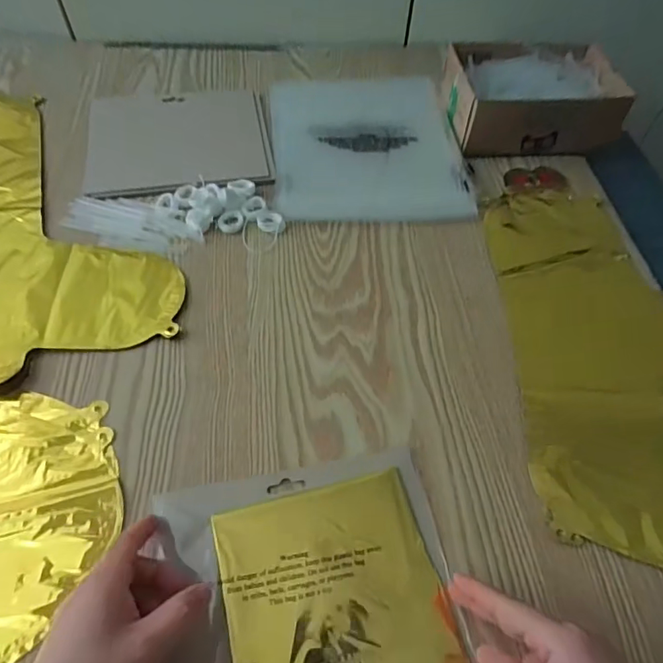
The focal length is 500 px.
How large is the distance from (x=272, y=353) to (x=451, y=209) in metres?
0.254

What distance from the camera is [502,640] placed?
31.6cm

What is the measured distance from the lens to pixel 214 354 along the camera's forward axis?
0.432 metres

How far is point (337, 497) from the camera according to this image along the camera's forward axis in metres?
0.363

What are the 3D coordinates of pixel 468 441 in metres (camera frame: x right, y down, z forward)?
(0.108, 0.087, 0.398)

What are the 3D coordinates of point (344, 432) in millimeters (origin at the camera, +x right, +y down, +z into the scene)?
(10, 80, 397)

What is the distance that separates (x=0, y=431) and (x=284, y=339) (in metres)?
0.231

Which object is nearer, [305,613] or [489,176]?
[305,613]

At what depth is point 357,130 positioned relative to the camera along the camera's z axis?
602mm

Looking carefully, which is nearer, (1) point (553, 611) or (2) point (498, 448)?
(1) point (553, 611)

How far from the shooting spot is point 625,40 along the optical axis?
92.5 centimetres

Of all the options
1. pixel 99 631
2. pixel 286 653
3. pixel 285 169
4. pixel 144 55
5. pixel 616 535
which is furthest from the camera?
pixel 144 55

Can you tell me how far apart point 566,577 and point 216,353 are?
1.026 ft

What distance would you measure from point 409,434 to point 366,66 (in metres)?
0.558

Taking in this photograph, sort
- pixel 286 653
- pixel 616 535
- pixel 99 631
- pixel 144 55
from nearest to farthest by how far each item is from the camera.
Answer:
pixel 99 631, pixel 286 653, pixel 616 535, pixel 144 55

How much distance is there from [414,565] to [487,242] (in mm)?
327

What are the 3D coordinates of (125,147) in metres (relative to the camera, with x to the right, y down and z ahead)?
(-0.246, -0.220, 0.600)

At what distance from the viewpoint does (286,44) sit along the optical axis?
721mm

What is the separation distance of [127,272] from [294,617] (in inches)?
13.03

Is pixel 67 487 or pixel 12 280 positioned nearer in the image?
pixel 67 487

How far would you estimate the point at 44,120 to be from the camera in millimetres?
608

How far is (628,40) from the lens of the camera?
92.1 centimetres

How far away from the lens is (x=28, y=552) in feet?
1.104
